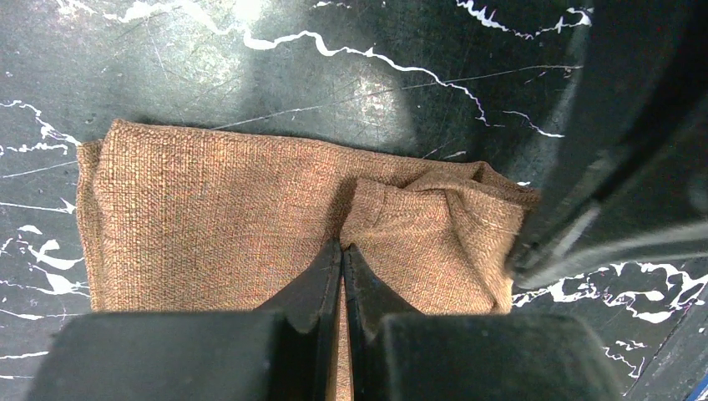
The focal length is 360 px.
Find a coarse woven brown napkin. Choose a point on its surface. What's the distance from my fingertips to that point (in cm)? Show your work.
Where the fingertips would meet: pixel (341, 247), depth ≈ 14.9 cm
Coarse woven brown napkin: pixel (212, 208), depth ≈ 13.2 cm
Forward = object depth - fingertip depth = 13.2 - 14.9 = -1.7 cm
Right of the fingertips ≈ -4.7 cm
Down from the fingertips ≈ -1.6 cm
Straight-line distance = sqrt(forward^2 + right^2 + down^2) = sqrt((-1.7)^2 + (-4.7)^2 + (-1.6)^2) = 5.2 cm
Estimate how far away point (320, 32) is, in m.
0.122
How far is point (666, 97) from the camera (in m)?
0.063
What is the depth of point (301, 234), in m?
0.145
